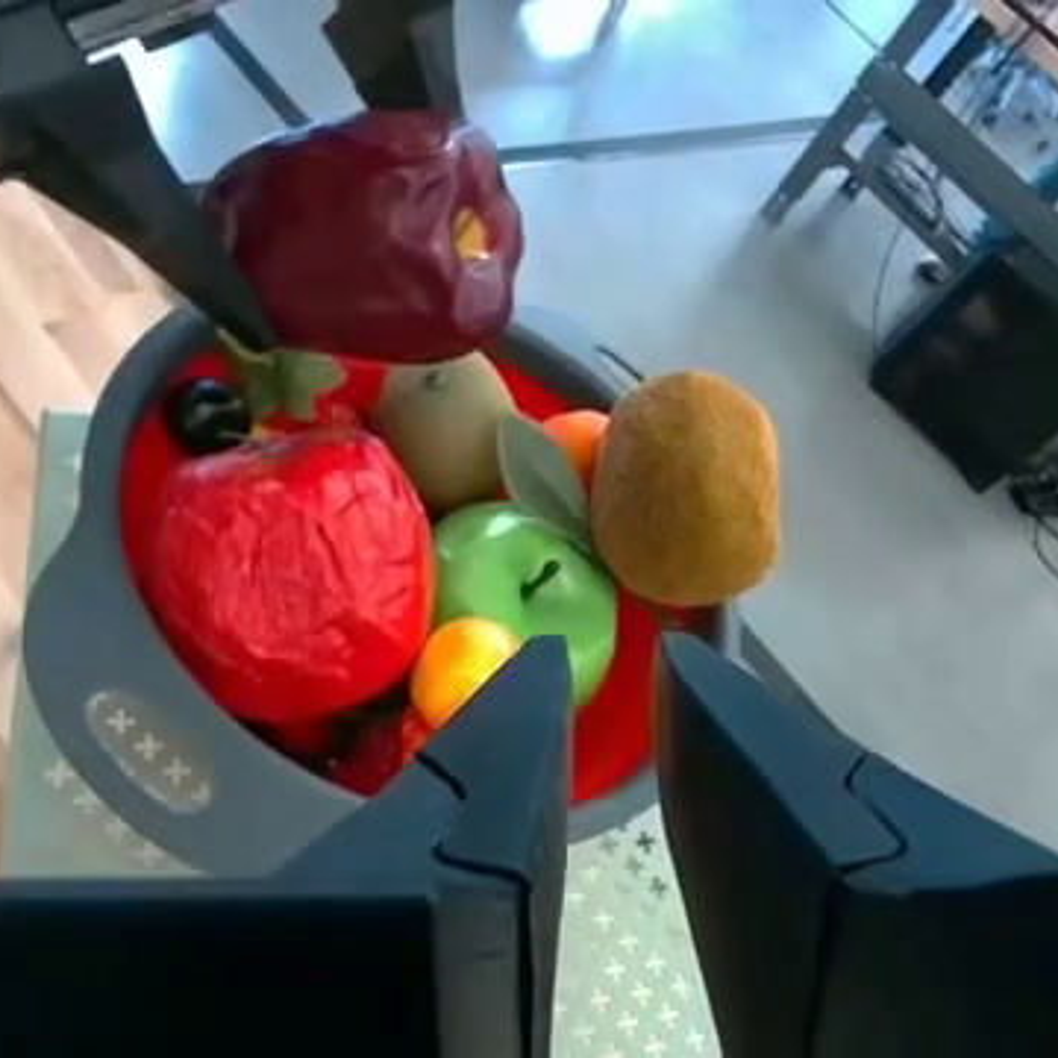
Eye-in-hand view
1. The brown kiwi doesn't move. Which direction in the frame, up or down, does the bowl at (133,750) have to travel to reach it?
Up
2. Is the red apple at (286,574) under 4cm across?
No
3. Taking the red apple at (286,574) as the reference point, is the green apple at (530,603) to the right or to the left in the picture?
Right
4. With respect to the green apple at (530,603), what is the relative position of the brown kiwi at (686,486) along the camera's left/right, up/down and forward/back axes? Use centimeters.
Right by 4.5cm / up by 3.5cm / back by 1.5cm
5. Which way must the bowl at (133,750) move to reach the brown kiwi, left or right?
Right
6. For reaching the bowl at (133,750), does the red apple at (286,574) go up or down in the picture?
Down
